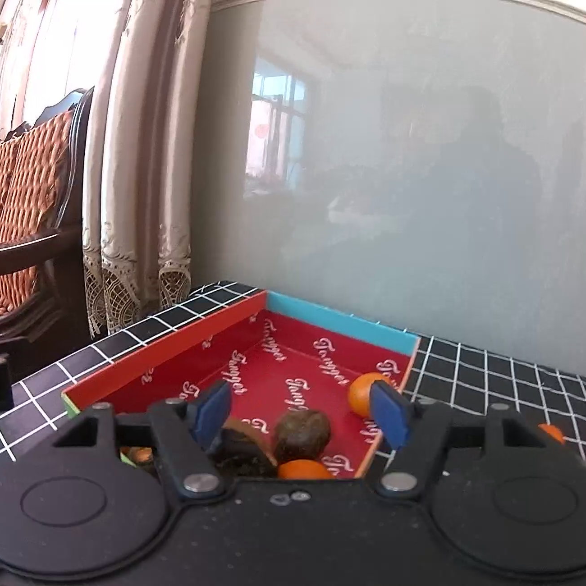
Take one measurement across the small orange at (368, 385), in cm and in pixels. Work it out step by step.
Physical size ≈ 3.8 cm
Opposite edges: (352, 410), (378, 372)
Apparent size = √((378 − 352)² + (410 − 372)²) = 46 px
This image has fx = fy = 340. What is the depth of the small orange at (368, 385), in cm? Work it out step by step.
Distance = focal length × physical size / apparent size = 340 × 3.8 / 46 = 28.1 cm
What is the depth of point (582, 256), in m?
0.342
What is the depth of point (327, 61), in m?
0.419
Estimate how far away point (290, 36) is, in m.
0.426
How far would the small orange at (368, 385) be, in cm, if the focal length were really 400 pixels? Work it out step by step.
Distance = focal length × physical size / apparent size = 400 × 3.8 / 46 = 33.0 cm
